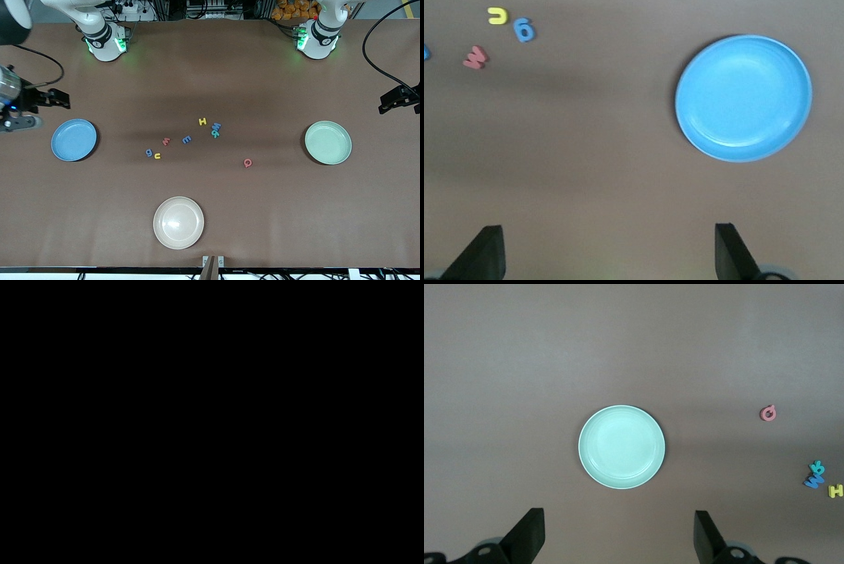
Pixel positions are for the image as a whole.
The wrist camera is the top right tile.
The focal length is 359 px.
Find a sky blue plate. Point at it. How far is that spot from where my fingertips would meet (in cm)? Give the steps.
Where the fingertips would meet: at (610, 229), depth ~ 16.4 cm
Sky blue plate: at (743, 98), depth ~ 54.2 cm
Forward = object depth - fingertip depth = 54.2 - 16.4 = 37.8 cm
Right of the fingertips ~ 17.7 cm
Down from the fingertips ~ -6.1 cm
Distance = sqrt(forward**2 + right**2 + down**2) = sqrt(37.8**2 + 17.7**2 + (-6.1)**2) = 42.2 cm
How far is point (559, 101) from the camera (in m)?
0.558
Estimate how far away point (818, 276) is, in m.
0.656
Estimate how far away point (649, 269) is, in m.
0.660
